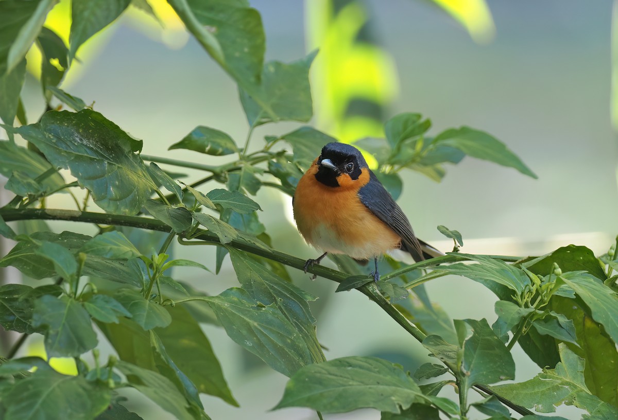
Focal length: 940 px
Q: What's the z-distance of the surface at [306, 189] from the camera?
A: around 55.6 cm
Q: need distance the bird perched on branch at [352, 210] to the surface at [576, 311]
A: around 17.9 cm
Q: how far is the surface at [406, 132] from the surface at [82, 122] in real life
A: around 17.4 cm
